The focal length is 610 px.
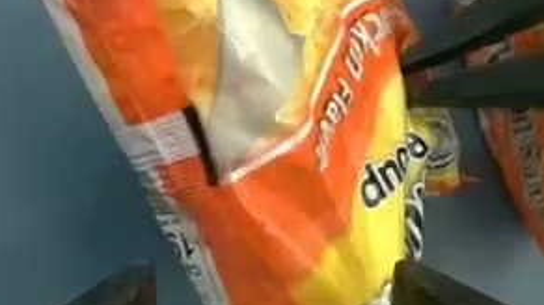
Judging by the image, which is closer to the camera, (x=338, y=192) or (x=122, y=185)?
(x=338, y=192)

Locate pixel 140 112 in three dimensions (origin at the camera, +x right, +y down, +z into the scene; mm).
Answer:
(-22, -7, 100)

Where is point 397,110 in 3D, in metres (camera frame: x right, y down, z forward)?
(0.028, -0.009, 0.137)

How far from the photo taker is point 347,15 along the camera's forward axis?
0.132m

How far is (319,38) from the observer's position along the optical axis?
4.74 inches

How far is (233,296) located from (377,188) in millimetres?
36

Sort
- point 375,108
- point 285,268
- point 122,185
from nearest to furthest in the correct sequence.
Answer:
point 285,268
point 375,108
point 122,185

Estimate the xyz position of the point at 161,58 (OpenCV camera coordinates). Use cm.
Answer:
(-1.8, -1.5, 9.9)

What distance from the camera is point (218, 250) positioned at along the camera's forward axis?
0.104m

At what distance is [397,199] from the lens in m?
0.126

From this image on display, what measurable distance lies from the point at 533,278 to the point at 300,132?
0.178 m

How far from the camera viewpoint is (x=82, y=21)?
0.320 ft

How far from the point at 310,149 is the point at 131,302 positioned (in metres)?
0.041

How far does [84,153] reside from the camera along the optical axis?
14.6cm

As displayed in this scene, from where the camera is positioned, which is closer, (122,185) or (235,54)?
(235,54)

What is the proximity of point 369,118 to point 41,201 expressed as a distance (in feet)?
0.252

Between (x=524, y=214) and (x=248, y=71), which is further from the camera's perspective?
(x=524, y=214)

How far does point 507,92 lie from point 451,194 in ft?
0.198

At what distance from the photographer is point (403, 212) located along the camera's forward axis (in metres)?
0.129

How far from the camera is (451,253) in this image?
0.716 feet

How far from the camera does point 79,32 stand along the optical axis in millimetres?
98

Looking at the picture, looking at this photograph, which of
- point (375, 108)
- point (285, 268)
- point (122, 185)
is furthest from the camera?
point (122, 185)

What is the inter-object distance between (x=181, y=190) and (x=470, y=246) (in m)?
0.153
